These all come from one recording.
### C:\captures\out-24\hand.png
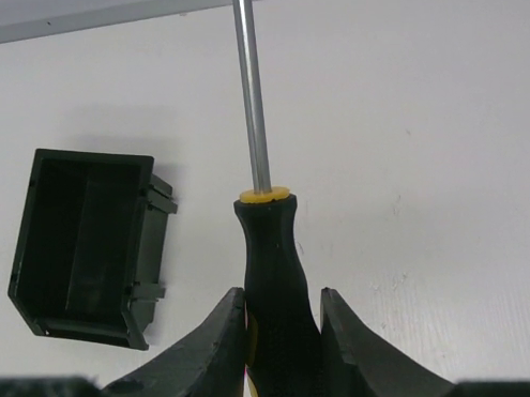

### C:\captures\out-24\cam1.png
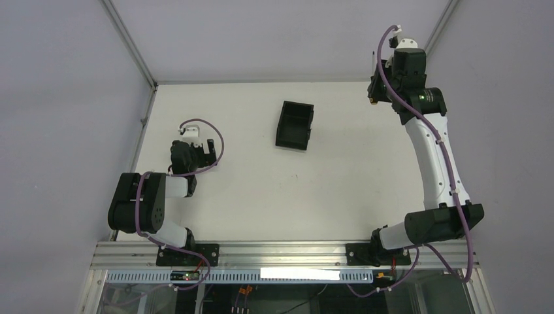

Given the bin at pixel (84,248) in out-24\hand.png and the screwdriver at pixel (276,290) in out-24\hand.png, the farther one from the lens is the bin.
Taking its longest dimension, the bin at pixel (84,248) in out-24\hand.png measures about 0.18 m.
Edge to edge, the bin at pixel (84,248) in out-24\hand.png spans 0.13 m.
